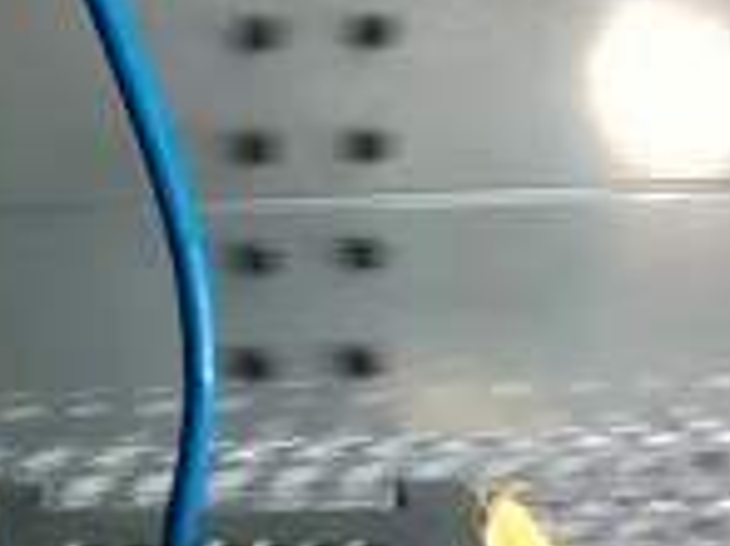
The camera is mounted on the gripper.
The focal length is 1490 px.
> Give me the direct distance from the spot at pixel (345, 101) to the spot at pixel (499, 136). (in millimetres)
44 millimetres
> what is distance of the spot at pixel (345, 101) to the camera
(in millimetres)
409 millimetres
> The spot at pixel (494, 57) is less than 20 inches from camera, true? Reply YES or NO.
YES
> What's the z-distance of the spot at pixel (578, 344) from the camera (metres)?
0.431 metres
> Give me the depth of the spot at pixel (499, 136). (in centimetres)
41.8 centimetres
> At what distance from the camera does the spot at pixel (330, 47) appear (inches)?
16.0 inches
